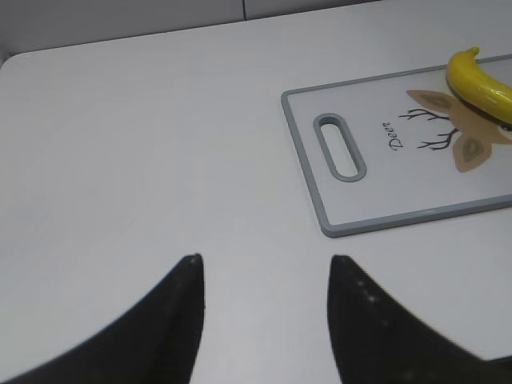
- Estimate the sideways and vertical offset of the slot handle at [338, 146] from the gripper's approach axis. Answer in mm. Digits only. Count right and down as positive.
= 89, 51
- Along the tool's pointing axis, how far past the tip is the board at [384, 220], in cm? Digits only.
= 24.9
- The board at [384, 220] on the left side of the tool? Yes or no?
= no
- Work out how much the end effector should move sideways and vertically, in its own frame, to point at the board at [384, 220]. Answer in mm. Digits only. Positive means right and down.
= 120, 100
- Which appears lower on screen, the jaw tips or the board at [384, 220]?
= the jaw tips
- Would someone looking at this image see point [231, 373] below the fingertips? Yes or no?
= yes
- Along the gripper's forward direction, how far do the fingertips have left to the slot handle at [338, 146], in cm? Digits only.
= 34.6
